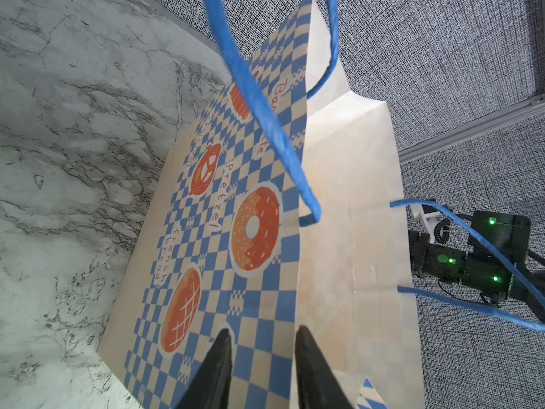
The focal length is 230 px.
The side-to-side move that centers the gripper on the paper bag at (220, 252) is 2.2 centimetres left.
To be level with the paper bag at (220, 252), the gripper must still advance 4.3 centimetres.
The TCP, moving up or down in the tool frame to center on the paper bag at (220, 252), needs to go 0.7 centimetres up.
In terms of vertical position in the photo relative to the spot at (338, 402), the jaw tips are further up.
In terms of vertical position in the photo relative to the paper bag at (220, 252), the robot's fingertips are further down.
